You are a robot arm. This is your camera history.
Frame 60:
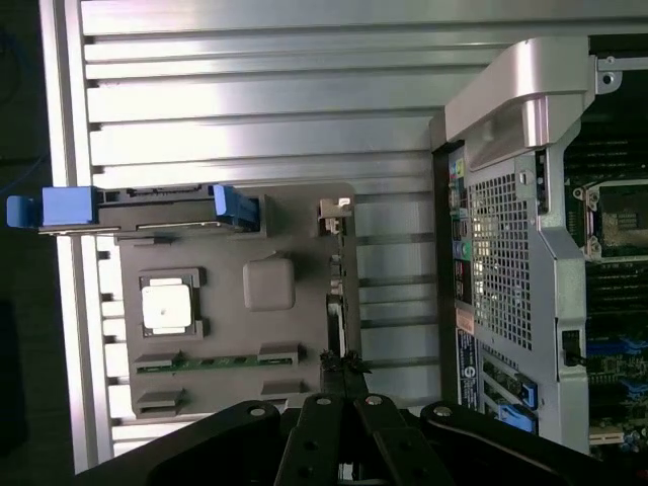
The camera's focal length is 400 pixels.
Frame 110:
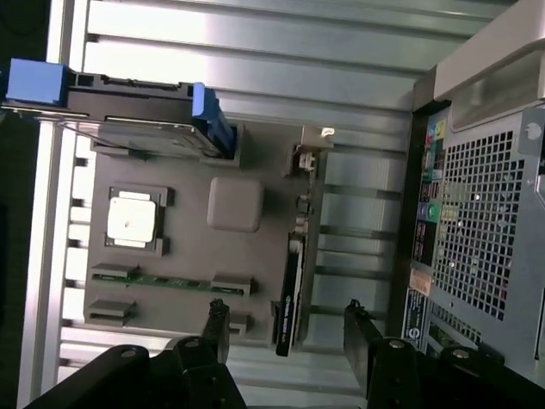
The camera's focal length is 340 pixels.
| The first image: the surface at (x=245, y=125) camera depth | 37 centimetres |
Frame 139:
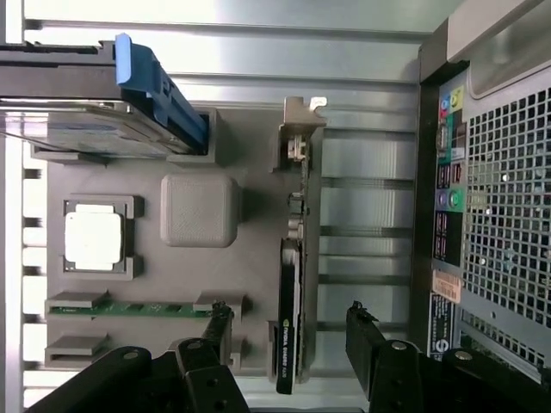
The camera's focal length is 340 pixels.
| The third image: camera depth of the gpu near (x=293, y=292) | 20 centimetres |
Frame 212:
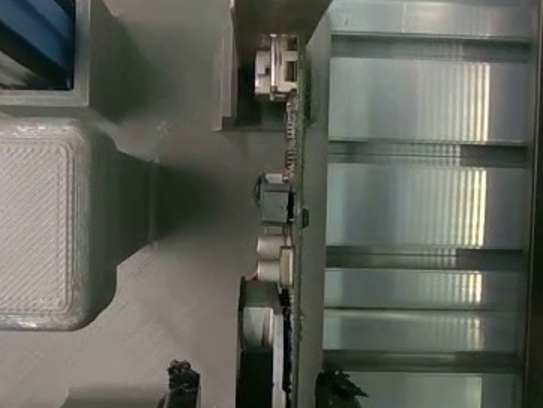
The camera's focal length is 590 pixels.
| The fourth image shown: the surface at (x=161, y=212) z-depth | 21 centimetres |
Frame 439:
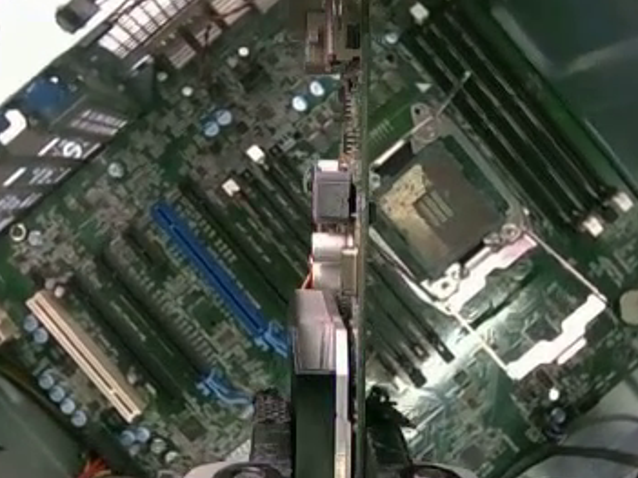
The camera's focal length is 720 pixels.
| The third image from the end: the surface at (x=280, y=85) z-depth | 28 centimetres |
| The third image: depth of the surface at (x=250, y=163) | 27 centimetres |
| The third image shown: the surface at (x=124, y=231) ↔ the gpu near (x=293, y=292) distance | 14 centimetres |
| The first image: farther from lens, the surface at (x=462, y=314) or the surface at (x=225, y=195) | the surface at (x=462, y=314) |
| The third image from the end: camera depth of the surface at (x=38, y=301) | 28 centimetres |
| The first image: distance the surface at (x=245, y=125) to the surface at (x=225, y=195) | 19 centimetres |
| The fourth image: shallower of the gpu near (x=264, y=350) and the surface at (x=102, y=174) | the surface at (x=102, y=174) |
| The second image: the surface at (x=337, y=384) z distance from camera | 33 centimetres |
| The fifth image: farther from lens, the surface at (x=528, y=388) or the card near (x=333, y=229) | the surface at (x=528, y=388) |
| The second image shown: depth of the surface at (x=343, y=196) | 33 centimetres |
